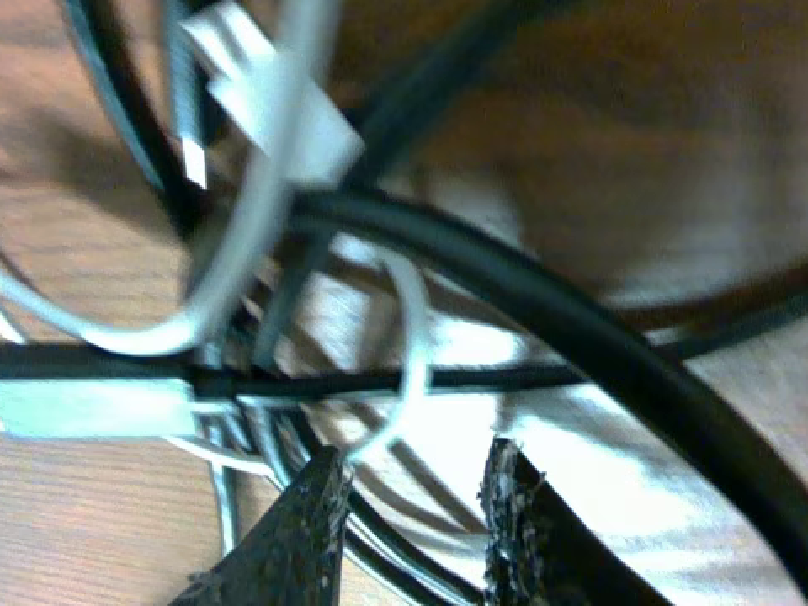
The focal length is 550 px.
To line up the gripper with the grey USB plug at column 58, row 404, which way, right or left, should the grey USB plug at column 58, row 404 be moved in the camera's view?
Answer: right
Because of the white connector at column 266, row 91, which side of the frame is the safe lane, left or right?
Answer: right
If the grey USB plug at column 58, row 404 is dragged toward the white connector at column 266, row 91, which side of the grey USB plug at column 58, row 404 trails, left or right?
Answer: left
